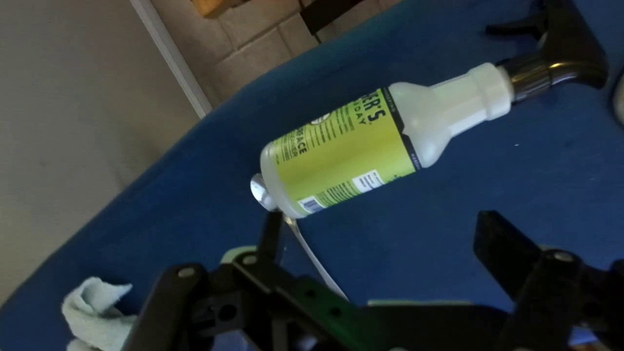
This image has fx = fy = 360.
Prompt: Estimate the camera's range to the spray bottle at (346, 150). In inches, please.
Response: Maybe 10.0 inches.

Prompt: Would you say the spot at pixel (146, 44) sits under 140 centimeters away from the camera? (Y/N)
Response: Y

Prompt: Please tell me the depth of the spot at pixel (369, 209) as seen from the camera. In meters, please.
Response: Depth: 0.334 meters.

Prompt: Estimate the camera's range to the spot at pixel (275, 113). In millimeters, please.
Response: Looks like 323 millimeters.

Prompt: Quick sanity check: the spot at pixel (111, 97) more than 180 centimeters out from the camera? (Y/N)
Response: N

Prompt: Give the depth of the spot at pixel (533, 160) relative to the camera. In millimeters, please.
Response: Looks like 294 millimeters.

